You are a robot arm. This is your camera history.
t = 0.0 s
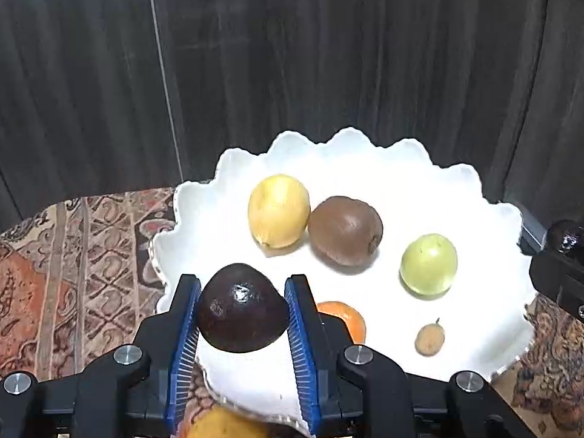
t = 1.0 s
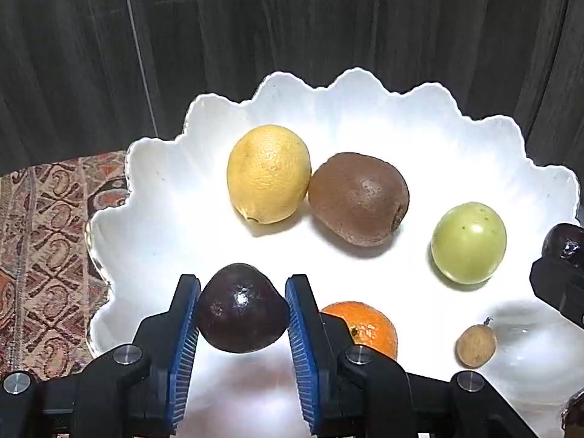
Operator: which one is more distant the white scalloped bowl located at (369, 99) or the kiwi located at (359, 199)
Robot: the white scalloped bowl
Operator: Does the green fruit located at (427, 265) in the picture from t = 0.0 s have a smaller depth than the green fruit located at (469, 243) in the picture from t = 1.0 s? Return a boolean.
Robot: false
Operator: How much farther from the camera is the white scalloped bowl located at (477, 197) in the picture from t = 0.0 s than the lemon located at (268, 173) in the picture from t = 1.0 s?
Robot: 61 mm
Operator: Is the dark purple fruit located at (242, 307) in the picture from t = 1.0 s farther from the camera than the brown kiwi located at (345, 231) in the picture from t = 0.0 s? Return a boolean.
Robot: false
